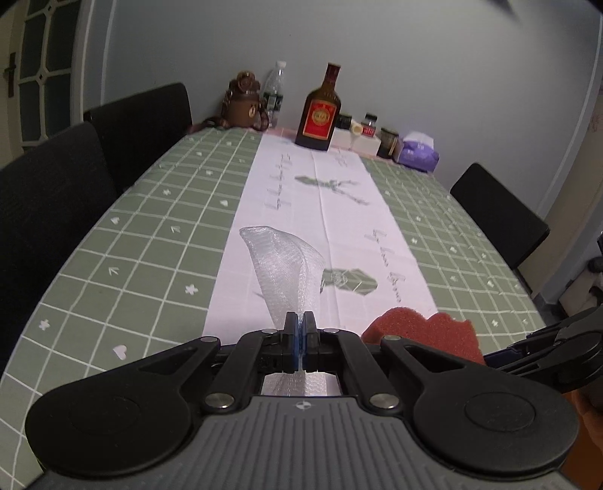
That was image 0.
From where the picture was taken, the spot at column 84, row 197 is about 0.307 metres away.
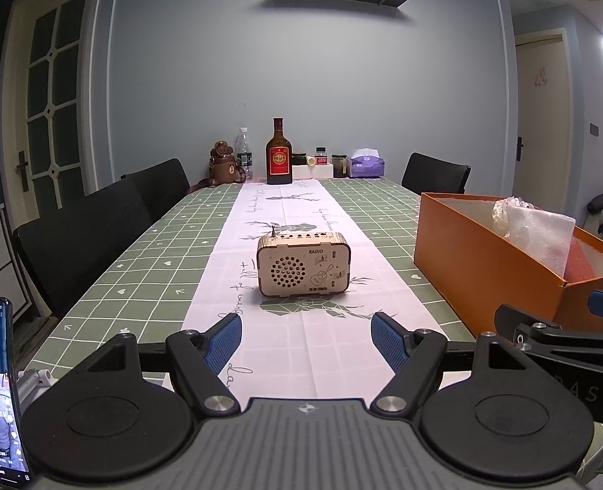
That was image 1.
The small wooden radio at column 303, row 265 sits 0.356 metres from the camera.
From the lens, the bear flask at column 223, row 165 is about 1.104 metres away.
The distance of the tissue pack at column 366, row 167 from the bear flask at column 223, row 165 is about 0.584 metres.
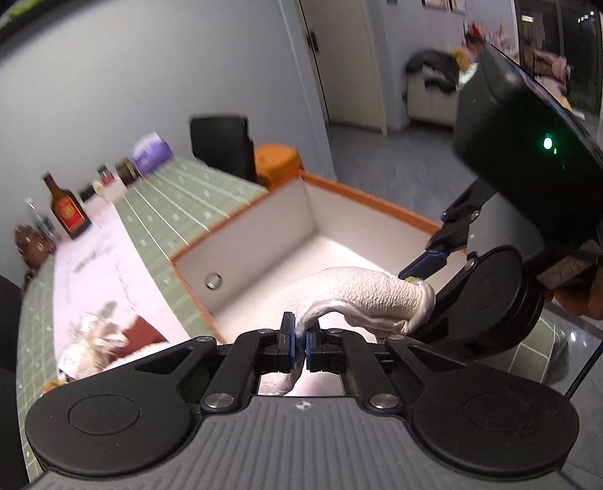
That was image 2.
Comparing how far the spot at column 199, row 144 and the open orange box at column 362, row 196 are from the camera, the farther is the spot at column 199, row 144.
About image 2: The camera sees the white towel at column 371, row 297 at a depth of 0.135 metres.
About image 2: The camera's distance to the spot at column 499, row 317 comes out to 0.083 metres.
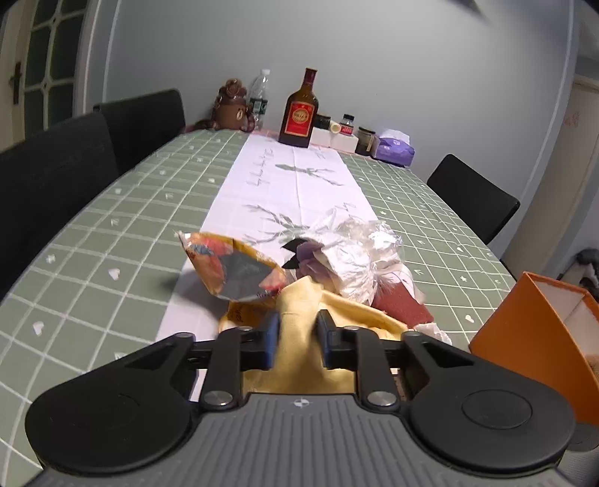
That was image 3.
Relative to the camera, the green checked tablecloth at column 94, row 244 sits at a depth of 0.274 metres.
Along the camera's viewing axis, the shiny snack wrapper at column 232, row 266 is 0.235 metres out.
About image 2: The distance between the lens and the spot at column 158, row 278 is 0.462 metres.
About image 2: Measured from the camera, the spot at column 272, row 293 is 0.379 metres away.
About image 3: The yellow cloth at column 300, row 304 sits 0.152 metres from the camera.
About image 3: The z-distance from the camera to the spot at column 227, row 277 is 0.237 metres.
